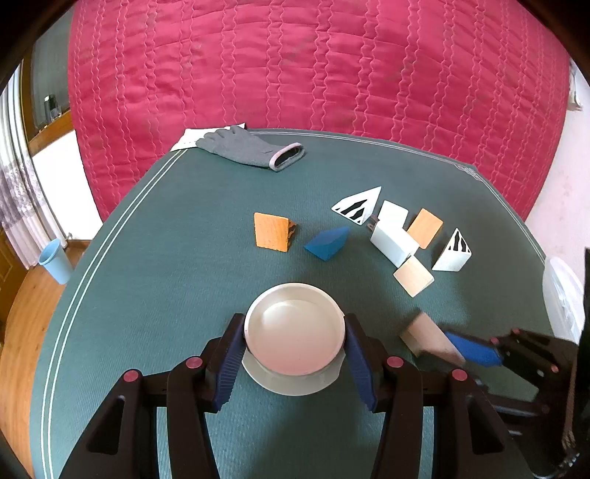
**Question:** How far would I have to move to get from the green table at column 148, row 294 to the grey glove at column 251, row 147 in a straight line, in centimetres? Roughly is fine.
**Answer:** Close to 27 centimetres.

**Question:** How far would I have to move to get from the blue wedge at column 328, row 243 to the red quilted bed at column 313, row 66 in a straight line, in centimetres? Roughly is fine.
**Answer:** Close to 43 centimetres.

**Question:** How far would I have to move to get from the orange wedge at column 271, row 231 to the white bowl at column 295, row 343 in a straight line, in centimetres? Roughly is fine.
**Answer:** Close to 11 centimetres.

